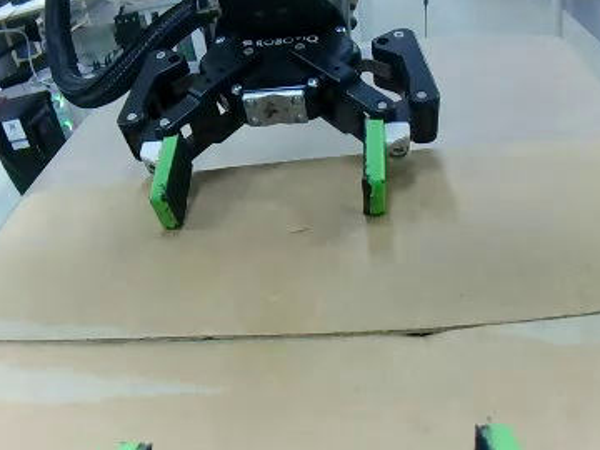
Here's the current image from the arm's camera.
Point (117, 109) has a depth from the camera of 70.3 cm.
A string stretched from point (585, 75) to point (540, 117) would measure 13.1 cm.
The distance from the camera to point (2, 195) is 69.2 cm.
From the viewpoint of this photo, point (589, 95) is 56.6 cm away.
